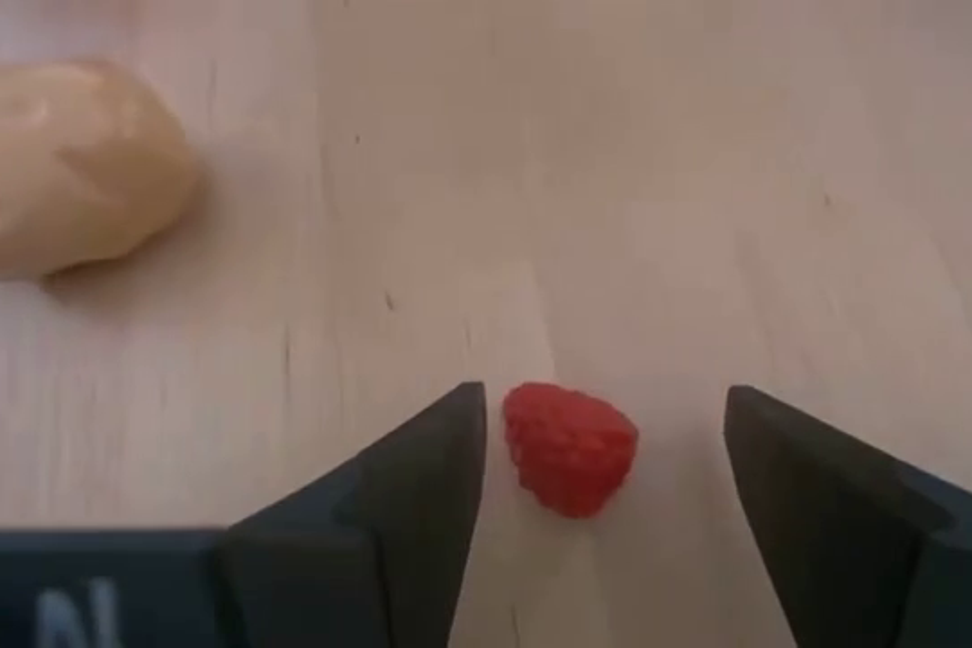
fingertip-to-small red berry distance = 1 centimeter
